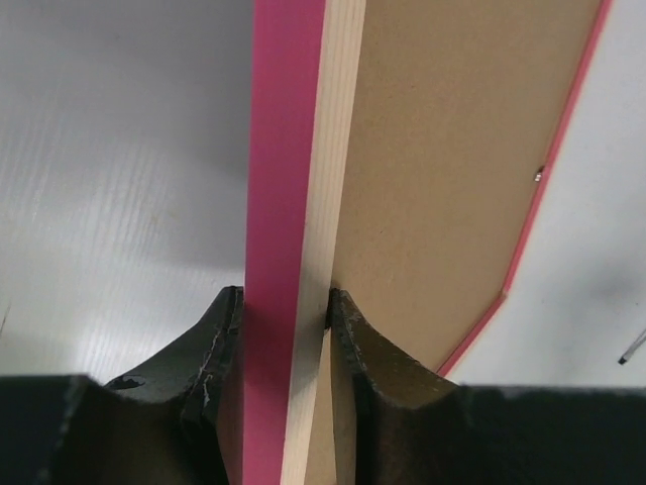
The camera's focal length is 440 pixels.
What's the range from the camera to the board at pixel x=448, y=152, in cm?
Approximately 19.9 cm.
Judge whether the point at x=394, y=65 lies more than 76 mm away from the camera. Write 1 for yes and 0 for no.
1
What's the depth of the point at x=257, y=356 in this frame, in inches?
About 4.7 in.
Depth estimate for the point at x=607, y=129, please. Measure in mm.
Roughly 398 mm.
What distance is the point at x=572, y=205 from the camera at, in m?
Roughly 0.430 m from the viewpoint.
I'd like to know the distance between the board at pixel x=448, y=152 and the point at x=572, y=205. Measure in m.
0.292 m or so.
